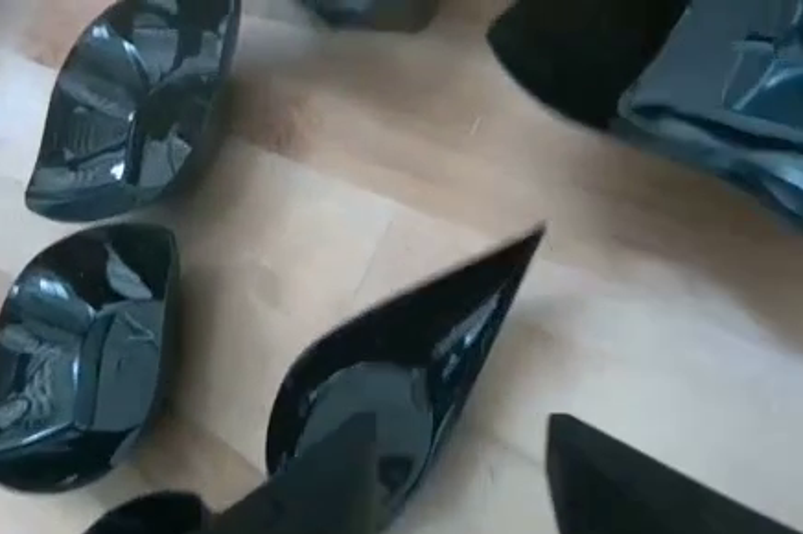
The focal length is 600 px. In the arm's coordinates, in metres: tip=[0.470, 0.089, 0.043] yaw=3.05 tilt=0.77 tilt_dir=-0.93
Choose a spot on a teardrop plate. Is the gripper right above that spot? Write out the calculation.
Teardrop plate: at (387, 378)
Where the gripper would land: (531, 434)
Gap right in the picture ≈ -0.024 m
Gap up in the picture ≈ 0.012 m
Picture right, in the arm's axes = (cos(yaw), sin(yaw)) = (cos(3.05), sin(3.05)) = (-0.996, 0.091)
Picture up, in the arm's axes = (-sin(yaw), cos(yaw)) = (-0.091, -0.996)
Move = gap right * picture right + gap up * picture up = -0.024 * (-0.996, 0.091) + 0.012 * (-0.091, -0.996) = (0.023, -0.014) m
Goal = tip + move = (0.470, 0.089) + (0.023, -0.014) = (0.493, 0.075) m
Distance to move = sqrt(0.023^2 + (-0.014)^2) = 0.027 m
Lined up (within 0.02 m)? 0.027 >= 0.02, so no
